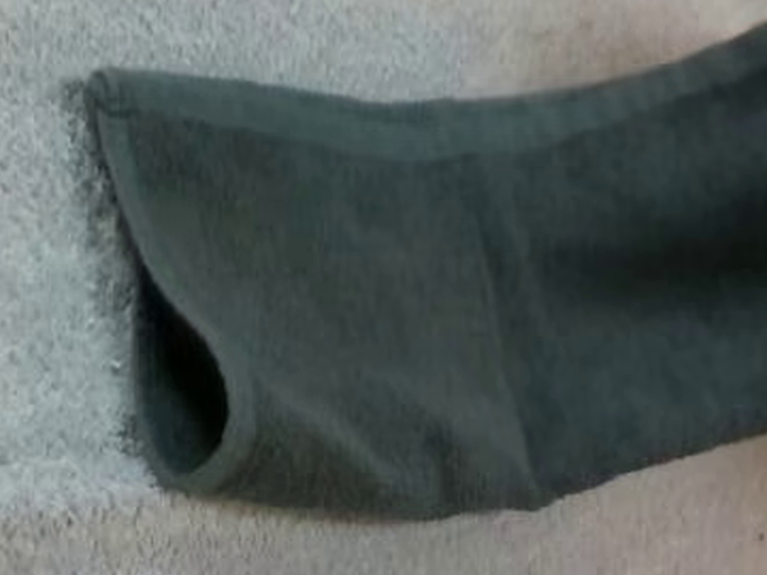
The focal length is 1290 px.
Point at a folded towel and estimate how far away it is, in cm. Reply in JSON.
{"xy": [465, 335], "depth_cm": 43.0}
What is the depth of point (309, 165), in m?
0.402
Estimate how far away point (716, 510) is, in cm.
50.5
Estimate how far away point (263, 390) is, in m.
0.362
